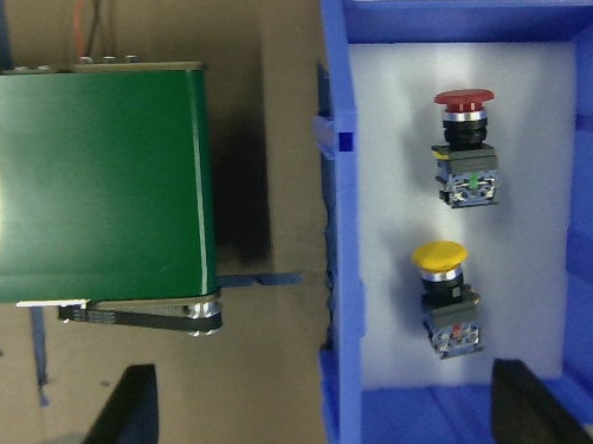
Input: Which is the shorter reach from the fingertips, the yellow button at 437,257 or the white foam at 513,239? Use a full sentence.
Output: Relative to the fingertips, the closer of the yellow button at 437,257 and the white foam is the yellow button.
